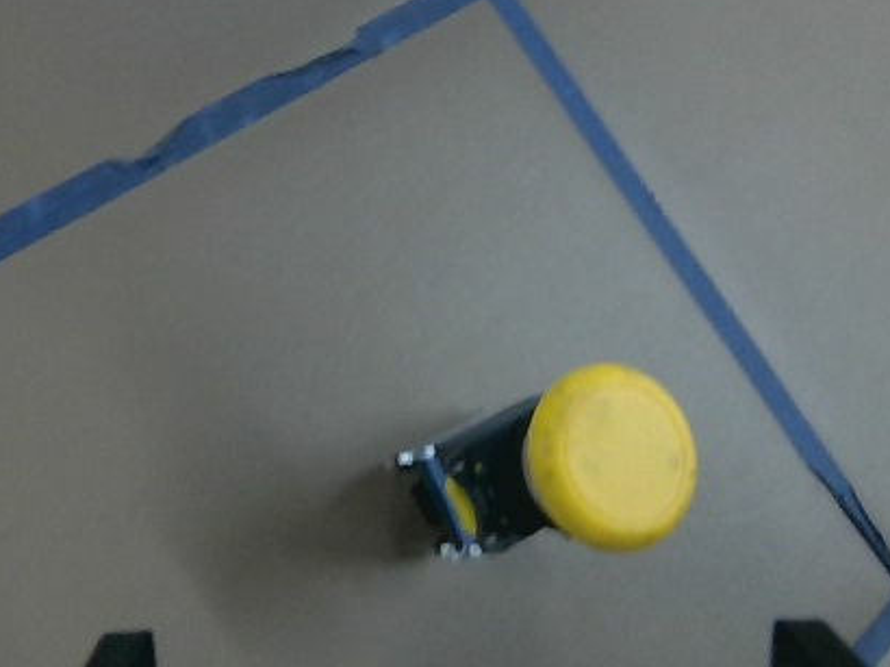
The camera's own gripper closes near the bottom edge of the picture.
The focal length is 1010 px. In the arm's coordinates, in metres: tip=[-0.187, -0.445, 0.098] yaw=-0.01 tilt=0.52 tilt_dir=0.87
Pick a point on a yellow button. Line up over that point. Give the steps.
Yellow button: pixel (611, 448)
Spot straight below the gripper: (298, 626)
Gap right in the picture ≈ 0.045 m
Gap up in the picture ≈ 0.034 m
Picture right, in the arm's axes = (cos(yaw), sin(yaw)) = (cos(-0.01), sin(-0.01)) = (1.000, -0.010)
Picture up, in the arm's axes = (-sin(yaw), cos(yaw)) = (0.010, 1.000)
Move = gap right · picture right + gap up · picture up = 0.045 · (1.000, -0.010) + 0.034 · (0.010, 1.000) = (0.045, 0.034) m
Goal = tip + move = (-0.187, -0.445) + (0.045, 0.034) = (-0.142, -0.411) m
Distance to move = √(0.045² + 0.034²) = 0.056 m
Lined up before the move (within 0.02 m)? 0.056 ≥ 0.02, so no
